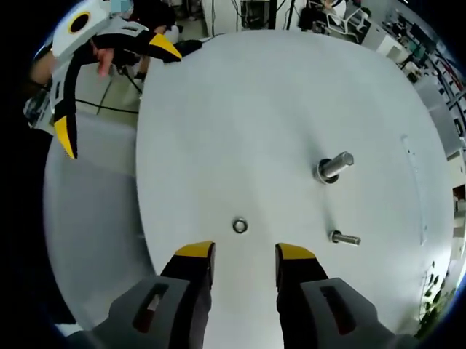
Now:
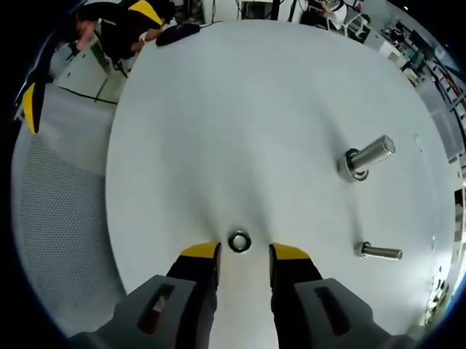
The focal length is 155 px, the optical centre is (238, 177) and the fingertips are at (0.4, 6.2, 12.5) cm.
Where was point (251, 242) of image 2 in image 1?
[248, 226]
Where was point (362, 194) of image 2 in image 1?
[333, 194]
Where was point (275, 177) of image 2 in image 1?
[264, 182]
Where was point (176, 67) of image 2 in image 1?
[185, 86]
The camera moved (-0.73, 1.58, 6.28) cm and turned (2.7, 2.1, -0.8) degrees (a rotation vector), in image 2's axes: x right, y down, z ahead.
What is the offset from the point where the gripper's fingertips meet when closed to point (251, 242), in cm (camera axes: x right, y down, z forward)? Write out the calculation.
Match in image 1: (248, 226)
Lens distortion: small
Corrected for the turn = (248, 226) rotated by (-2.7, -2.1, 0.8) degrees = (242, 234)
Shift in x = 242 - 251 = -9 px, too small to triangulate
Estimated depth ≈ 12.4 cm
Right of the camera ≈ 1.1 cm
Down from the camera ≈ 5.5 cm
From the fingertips = (right, down, depth) - fingertips = (1.1, 5.5, 12.4) - (0.4, 6.2, 12.5) = (0.7, -0.7, -0.1) cm
If I closed now, would that point be between the fingertips? yes
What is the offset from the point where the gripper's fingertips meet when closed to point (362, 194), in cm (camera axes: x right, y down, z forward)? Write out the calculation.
Match in image 1: (333, 194)
Lens distortion: too large to triangulate
Estimated depth ≈ 13.4 cm
Right of the camera ≈ 14.0 cm
Down from the camera ≈ 1.9 cm
From the fingertips = (right, down, depth) - fingertips = (14.0, 1.9, 13.4) - (0.4, 6.2, 12.5) = (13.6, -4.3, 0.9) cm
If I closed now, would that point be between the fingertips? no
